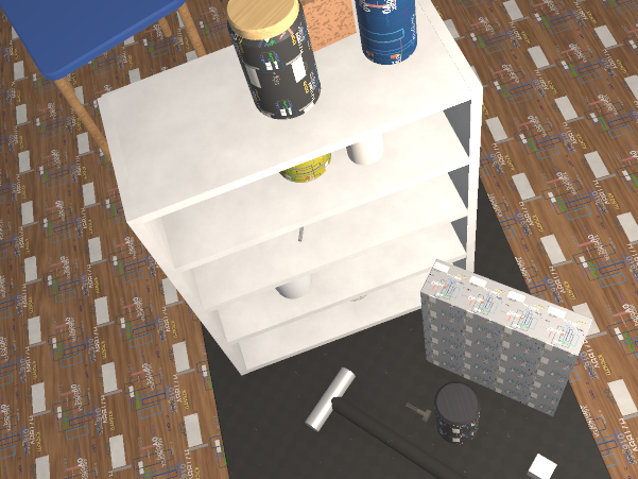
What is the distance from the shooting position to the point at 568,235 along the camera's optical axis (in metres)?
2.030

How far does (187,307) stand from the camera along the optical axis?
209.6 cm

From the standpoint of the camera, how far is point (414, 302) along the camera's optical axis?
52.80 inches

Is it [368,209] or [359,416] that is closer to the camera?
[368,209]

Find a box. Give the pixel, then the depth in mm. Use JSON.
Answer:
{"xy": [326, 7], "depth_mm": 883}

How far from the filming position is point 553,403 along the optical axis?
3.861 ft

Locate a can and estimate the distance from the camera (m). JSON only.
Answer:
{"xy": [457, 412], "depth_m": 1.135}

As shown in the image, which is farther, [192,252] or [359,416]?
[359,416]

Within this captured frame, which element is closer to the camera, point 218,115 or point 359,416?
point 218,115

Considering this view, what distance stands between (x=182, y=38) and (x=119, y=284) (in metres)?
0.906

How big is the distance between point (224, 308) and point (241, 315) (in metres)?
0.032

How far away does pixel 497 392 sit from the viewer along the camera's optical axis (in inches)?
49.72

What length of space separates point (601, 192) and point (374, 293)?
3.230ft

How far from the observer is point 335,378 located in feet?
4.226

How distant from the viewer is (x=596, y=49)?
229.0 cm

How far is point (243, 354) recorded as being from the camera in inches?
52.86

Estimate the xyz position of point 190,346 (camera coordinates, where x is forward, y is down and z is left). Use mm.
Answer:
(2040, 285, 341)

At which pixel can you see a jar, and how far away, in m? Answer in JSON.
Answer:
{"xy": [274, 48], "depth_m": 0.782}

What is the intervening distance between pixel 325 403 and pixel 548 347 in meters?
0.405

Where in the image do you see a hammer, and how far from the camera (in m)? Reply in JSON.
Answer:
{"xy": [385, 435], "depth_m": 1.231}

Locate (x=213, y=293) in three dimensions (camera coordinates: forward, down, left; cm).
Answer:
(110.4, 7.8, 15.1)
